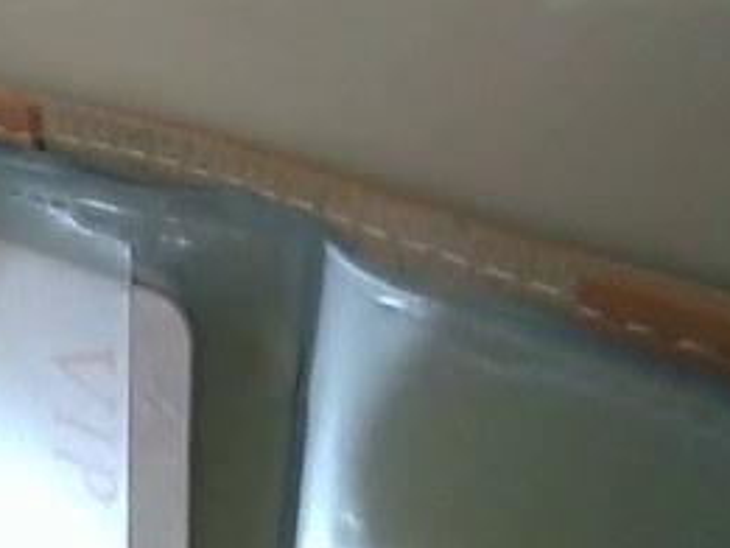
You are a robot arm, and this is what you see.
Say how far the surface at (x=4, y=297) is from the surface at (x=496, y=359). Use centimeters. Just the number. 4.1
does the surface at (x=48, y=538) exceed 4.3 centimeters in distance from the camera Yes
the camera and the surface at (x=496, y=359) less than 10 centimeters apart? Yes
Estimate the real-world distance between the surface at (x=48, y=538) and the surface at (x=166, y=471). Use centimeters. Just the number. 1.9
What's the range from the camera to the surface at (x=4, y=297) in centimeters? Just the number. 8.8
So how far away from us is the surface at (x=247, y=515) in this picture in centimeters? Just the number. 8.6
